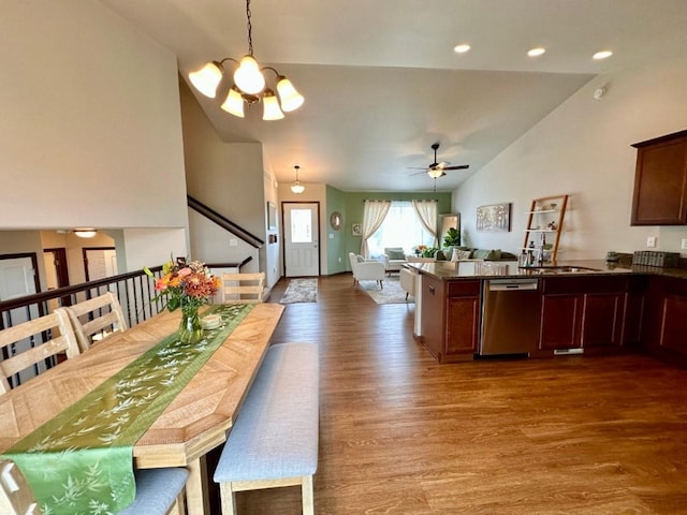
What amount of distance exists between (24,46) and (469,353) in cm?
438

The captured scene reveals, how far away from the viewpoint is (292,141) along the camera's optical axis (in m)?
5.46

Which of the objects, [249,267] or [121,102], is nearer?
[121,102]

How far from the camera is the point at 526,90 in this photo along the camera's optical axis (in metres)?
4.24

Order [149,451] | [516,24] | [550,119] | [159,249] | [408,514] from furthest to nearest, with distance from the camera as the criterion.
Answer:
[550,119] > [159,249] > [516,24] > [408,514] > [149,451]

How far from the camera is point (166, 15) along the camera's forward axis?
275 cm

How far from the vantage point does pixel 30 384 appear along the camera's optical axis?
1180 mm

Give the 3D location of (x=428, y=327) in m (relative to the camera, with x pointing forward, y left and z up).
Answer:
(3.21, -0.95, -0.78)

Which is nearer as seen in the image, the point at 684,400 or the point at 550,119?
the point at 684,400

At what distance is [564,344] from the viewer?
2.96 m

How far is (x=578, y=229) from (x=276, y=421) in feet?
17.0

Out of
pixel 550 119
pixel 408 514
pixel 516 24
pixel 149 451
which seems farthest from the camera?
pixel 550 119

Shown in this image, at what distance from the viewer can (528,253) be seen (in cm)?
515

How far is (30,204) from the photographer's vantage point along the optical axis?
2.13 metres

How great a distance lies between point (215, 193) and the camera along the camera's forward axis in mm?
5676

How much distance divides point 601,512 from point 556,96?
5.18 metres

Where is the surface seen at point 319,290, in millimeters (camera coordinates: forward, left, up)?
(6344, 529, -717)

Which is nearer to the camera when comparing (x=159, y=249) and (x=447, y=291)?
(x=447, y=291)

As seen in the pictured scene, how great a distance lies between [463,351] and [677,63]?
3865 millimetres

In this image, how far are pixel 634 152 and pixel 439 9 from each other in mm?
3049

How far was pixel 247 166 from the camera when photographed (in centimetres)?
557

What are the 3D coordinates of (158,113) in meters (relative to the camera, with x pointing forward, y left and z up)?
(3.33, 2.13, 1.66)

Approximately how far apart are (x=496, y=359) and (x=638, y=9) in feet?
11.5
